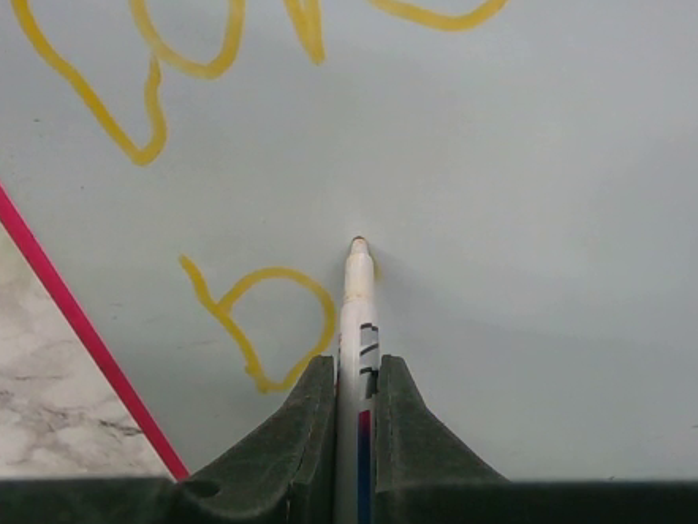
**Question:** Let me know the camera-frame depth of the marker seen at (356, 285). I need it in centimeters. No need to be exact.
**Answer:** 17 centimeters.

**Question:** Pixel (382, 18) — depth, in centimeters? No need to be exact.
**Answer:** 16 centimeters.

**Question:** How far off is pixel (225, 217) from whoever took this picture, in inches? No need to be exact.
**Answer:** 7 inches.

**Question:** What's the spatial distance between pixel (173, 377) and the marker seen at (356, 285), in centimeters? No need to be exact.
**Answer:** 8 centimeters.

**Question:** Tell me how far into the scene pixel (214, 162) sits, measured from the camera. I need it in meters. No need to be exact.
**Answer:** 0.17 meters.

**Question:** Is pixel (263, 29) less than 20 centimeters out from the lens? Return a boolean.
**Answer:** True

